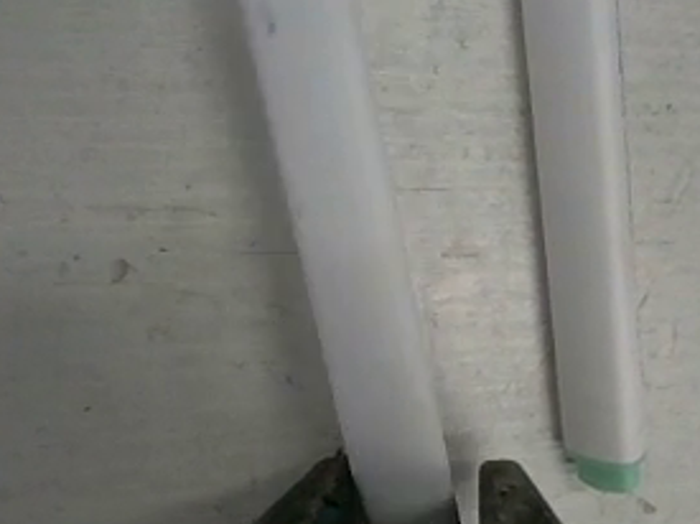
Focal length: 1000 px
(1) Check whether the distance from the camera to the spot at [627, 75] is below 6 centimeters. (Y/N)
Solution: N
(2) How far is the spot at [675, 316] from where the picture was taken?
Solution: 15.5 centimeters
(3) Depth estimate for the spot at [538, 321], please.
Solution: 15.0 centimeters
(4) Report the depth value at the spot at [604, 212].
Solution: 13.7 centimeters
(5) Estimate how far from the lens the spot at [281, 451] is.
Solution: 14.6 centimeters
